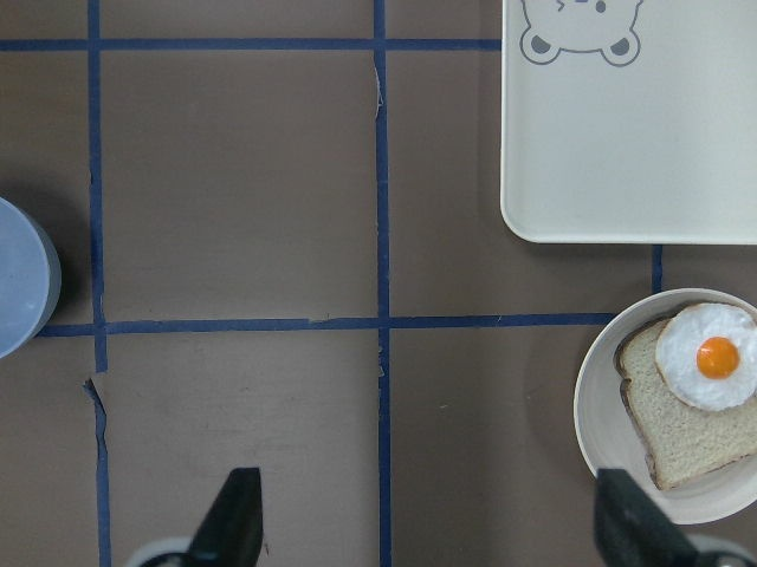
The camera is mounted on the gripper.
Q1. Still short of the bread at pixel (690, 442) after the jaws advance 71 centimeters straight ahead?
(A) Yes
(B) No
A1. B

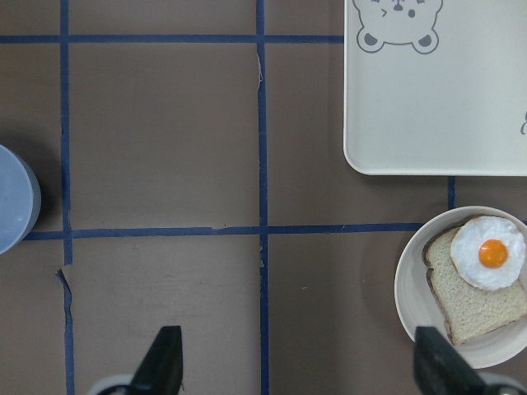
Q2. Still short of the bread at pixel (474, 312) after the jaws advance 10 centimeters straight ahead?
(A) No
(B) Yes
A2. B

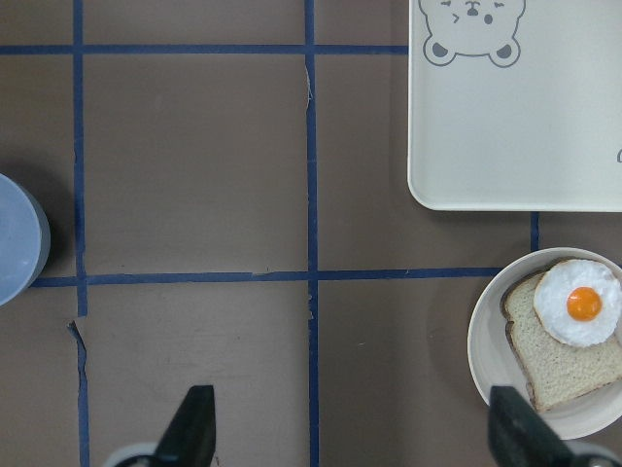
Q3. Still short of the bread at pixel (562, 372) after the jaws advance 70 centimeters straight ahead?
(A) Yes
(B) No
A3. B

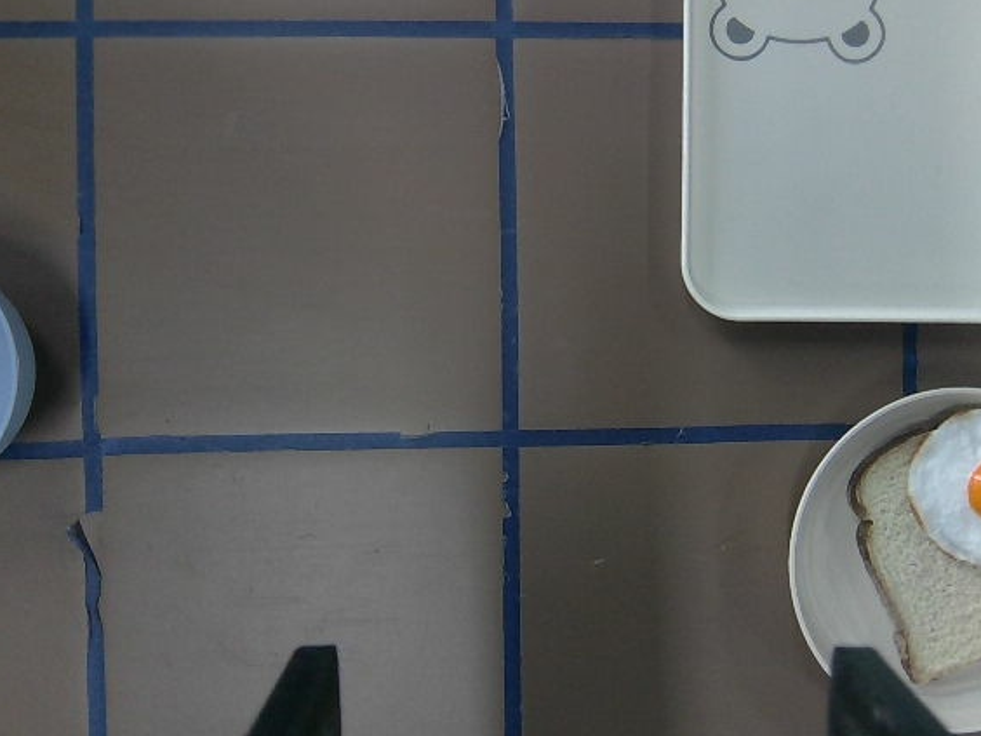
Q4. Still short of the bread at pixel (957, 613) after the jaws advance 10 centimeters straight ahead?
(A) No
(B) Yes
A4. B

